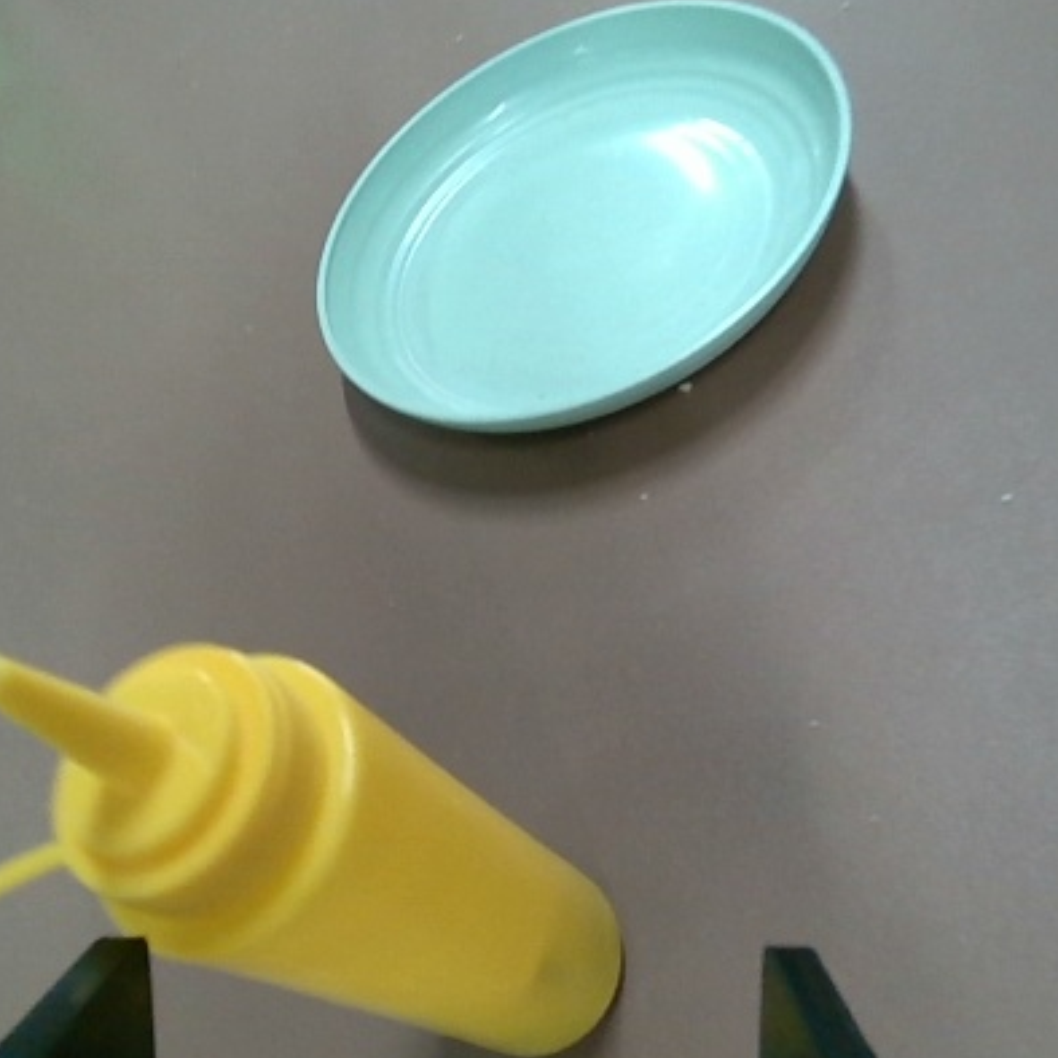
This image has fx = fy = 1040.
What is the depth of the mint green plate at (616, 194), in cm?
35.3
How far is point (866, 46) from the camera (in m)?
0.381
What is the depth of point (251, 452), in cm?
40.6
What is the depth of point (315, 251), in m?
0.454
